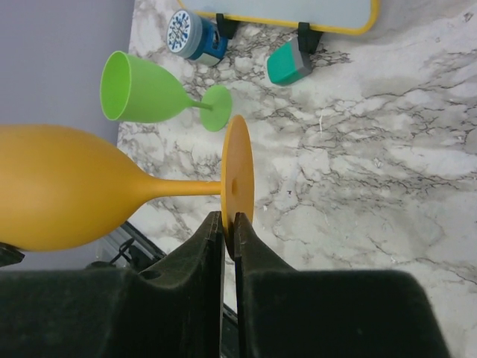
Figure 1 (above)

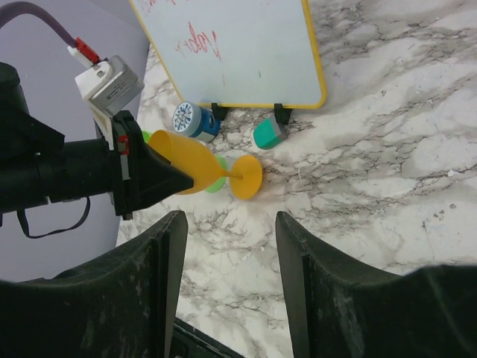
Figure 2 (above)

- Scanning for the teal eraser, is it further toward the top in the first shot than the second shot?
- Yes
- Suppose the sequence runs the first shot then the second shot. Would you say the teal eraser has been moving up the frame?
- No
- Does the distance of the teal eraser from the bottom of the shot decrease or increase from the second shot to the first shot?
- Increase
